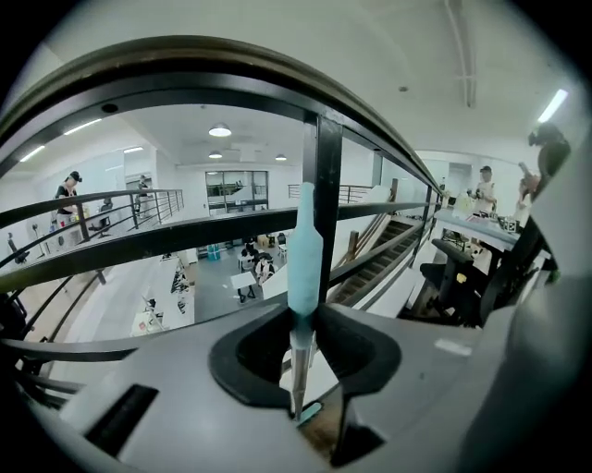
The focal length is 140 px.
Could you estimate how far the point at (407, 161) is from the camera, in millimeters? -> about 416 millimeters
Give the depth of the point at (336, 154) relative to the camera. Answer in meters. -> about 0.211 meters
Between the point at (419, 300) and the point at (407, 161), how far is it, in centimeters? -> about 104.4 centimeters
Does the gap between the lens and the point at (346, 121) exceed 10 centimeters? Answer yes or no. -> yes
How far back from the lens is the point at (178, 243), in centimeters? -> about 15.1 centimeters
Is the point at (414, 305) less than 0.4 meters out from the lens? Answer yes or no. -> no
